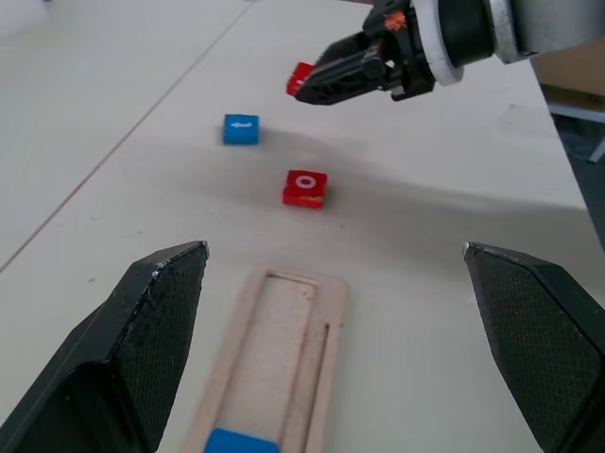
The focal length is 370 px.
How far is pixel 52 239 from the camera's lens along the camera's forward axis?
23.9 centimetres

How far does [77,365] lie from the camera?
0.056 metres

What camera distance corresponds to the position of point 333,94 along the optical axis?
10.00 inches

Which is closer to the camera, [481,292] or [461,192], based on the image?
[481,292]

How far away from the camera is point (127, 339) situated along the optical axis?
61mm

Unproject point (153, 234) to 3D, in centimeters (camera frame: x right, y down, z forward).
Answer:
(-9.8, 0.5, 24.8)

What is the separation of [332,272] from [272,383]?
7.9 centimetres

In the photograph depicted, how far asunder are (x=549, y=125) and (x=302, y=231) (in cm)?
30.4

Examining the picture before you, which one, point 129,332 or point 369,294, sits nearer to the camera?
point 129,332

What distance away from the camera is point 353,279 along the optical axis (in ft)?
0.771

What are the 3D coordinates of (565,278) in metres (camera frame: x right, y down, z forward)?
(0.052, 0.010, 0.072)

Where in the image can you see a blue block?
(232, 442)

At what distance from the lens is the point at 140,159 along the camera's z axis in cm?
29.2

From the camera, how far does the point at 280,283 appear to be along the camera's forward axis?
0.226 meters

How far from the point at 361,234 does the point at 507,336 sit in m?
0.180

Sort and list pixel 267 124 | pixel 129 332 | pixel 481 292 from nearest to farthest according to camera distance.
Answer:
pixel 129 332, pixel 481 292, pixel 267 124

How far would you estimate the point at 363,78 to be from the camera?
0.764 feet

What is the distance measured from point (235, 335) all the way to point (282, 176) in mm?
136
